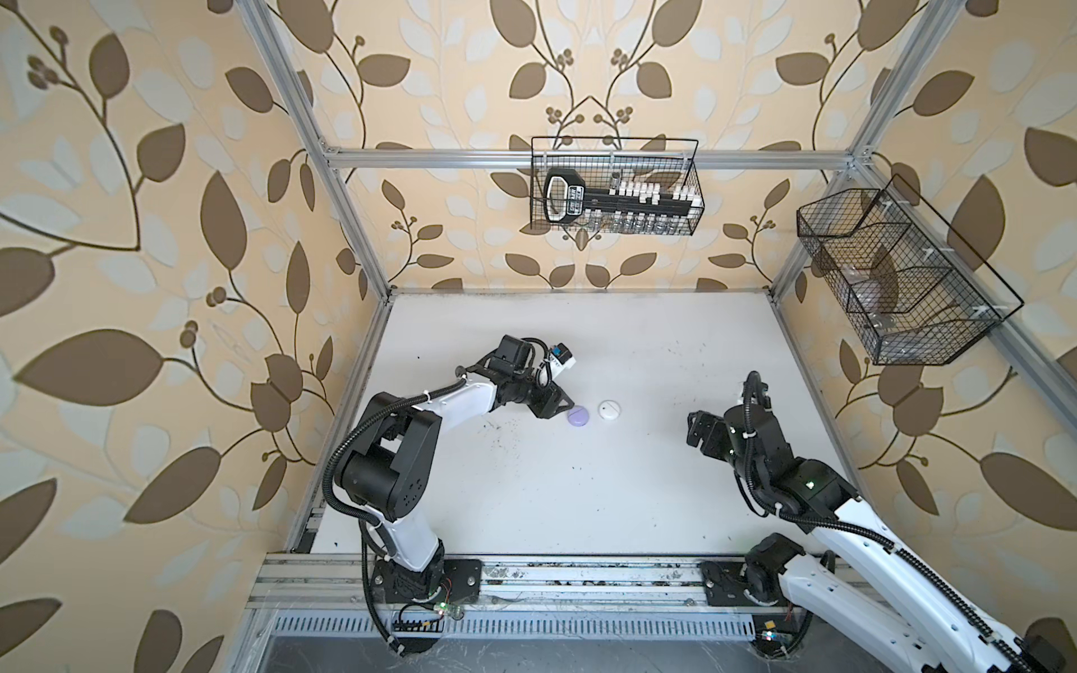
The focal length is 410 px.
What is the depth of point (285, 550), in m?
0.84
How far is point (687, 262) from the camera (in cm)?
117.8
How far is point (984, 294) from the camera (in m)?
0.64
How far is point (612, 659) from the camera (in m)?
0.69
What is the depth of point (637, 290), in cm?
123.8
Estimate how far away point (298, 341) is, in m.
0.87
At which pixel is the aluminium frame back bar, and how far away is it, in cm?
(332, 158), 93.2 cm
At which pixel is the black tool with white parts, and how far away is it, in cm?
(567, 196), 84.7 cm
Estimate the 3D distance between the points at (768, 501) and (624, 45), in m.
0.82
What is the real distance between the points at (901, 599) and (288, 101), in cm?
125.0
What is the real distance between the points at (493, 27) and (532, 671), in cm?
112.3
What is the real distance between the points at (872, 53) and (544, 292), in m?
0.89
